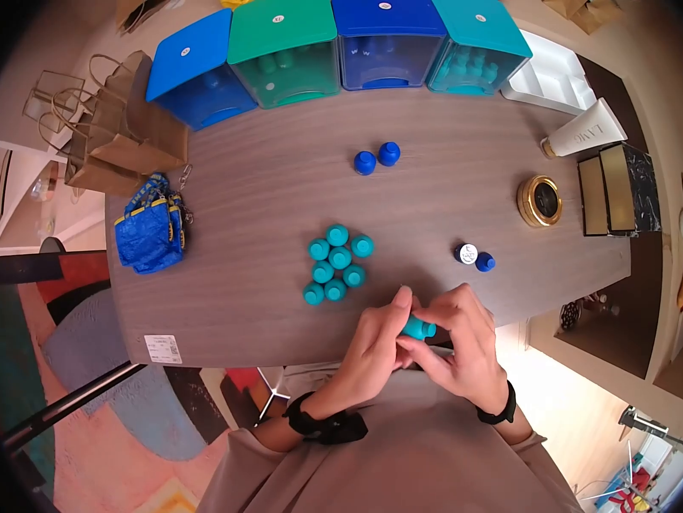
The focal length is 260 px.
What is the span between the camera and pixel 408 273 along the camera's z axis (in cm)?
32.2

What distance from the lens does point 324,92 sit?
0.306m

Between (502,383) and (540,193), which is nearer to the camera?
(502,383)

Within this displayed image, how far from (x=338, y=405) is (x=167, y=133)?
1.310 ft

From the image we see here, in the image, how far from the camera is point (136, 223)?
0.288 m

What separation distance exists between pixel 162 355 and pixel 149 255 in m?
0.185

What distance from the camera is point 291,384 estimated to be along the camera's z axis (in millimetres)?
450

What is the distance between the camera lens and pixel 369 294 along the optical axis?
32.7cm

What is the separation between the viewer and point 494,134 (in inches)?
11.93

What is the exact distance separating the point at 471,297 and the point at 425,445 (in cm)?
20.4

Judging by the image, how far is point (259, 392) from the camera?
90.9 centimetres

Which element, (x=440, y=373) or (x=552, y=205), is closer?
(x=440, y=373)

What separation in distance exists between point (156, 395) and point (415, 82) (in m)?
0.834

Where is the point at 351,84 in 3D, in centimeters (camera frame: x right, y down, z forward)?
(1.1, -23.8, 30.6)

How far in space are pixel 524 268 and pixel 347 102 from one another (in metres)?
0.345

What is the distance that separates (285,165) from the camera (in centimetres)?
32.0

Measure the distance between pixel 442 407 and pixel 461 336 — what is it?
242mm

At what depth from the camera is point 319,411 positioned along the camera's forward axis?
0.245 m

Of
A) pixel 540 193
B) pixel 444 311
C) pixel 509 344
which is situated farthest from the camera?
pixel 509 344

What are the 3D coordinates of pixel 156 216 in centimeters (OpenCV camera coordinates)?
(-26.0, -5.5, 29.7)

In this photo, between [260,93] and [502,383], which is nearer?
[502,383]

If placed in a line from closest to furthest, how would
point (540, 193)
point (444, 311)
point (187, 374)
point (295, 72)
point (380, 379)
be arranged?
point (444, 311) < point (380, 379) < point (540, 193) < point (295, 72) < point (187, 374)

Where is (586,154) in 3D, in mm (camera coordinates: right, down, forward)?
(418, -177, 273)
